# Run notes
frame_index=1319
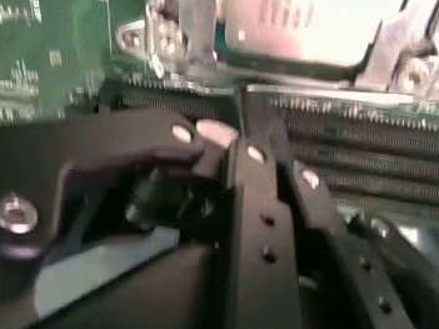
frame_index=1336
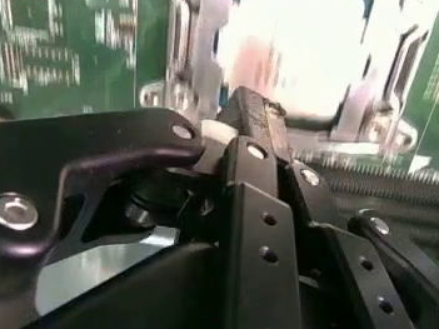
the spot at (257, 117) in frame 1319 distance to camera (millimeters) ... 142
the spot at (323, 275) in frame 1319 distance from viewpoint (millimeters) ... 98
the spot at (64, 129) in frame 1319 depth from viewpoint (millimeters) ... 92
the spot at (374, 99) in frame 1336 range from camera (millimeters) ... 171
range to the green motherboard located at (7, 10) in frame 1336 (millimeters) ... 175
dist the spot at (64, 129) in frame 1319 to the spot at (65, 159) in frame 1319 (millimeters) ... 9
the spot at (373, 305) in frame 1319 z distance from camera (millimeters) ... 84
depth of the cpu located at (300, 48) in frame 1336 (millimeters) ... 162
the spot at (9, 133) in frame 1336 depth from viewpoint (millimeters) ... 84
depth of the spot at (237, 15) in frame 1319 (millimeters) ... 132
